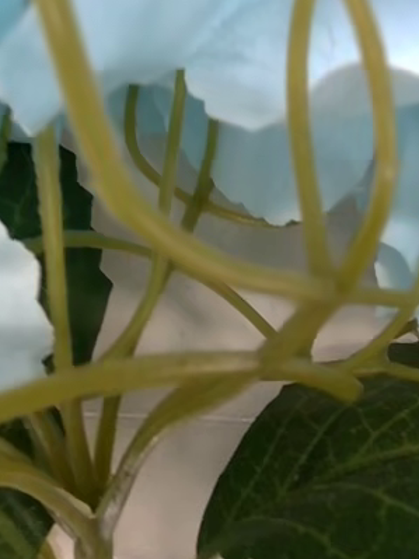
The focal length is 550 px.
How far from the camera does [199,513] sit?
0.107 metres

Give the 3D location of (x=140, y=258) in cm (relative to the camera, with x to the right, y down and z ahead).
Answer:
(-1.2, -0.4, 9.8)

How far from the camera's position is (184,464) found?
0.345 ft

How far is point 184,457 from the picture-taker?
0.105m

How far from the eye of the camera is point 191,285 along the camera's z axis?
9.9cm

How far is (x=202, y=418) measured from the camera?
0.337ft

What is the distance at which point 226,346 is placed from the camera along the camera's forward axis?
0.332ft

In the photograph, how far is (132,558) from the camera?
10.8 centimetres

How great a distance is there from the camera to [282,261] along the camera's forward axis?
0.101 meters

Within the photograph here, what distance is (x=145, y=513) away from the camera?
106mm
